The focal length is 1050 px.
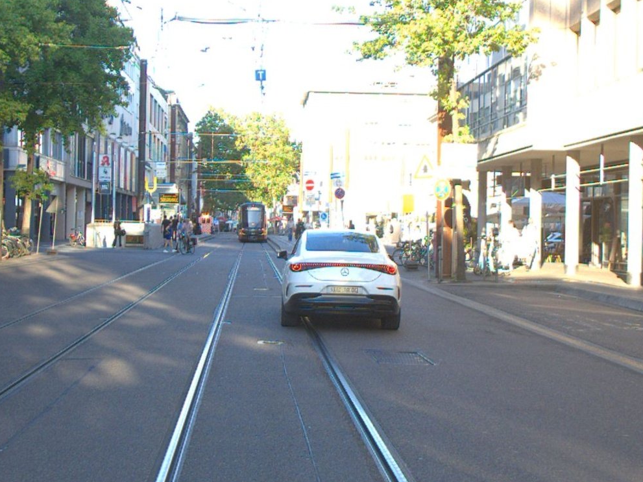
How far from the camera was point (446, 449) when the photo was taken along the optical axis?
740cm

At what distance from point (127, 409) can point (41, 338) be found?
5.64 meters

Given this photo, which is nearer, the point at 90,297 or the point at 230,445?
the point at 230,445

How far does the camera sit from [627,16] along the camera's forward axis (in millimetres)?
28033

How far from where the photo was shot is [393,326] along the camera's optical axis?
15.7m

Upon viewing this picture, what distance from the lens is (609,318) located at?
18951mm

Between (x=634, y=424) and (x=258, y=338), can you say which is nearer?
(x=634, y=424)

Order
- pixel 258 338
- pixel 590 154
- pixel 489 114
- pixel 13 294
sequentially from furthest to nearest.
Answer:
pixel 489 114
pixel 590 154
pixel 13 294
pixel 258 338

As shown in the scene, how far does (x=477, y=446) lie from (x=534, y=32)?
24.3 meters

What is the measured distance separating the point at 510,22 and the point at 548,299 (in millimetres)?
10252

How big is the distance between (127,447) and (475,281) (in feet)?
80.5

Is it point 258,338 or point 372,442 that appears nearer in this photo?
point 372,442

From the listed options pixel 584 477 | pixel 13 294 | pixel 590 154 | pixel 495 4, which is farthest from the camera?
pixel 590 154

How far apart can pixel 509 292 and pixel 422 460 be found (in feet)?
63.6

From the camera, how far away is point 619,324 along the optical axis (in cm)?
1785

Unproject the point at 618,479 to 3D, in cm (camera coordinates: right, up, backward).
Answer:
(188, -144, -673)

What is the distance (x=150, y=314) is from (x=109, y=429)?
10.0 metres

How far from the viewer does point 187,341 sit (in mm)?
13540

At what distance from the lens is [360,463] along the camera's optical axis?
271 inches

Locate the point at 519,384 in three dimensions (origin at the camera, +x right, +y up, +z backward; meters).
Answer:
(1.99, -1.38, -10.65)

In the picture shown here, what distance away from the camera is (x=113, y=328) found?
1540cm

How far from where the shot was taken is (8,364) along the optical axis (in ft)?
36.9

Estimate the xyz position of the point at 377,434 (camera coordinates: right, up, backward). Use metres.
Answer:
(0.42, -1.40, -7.97)
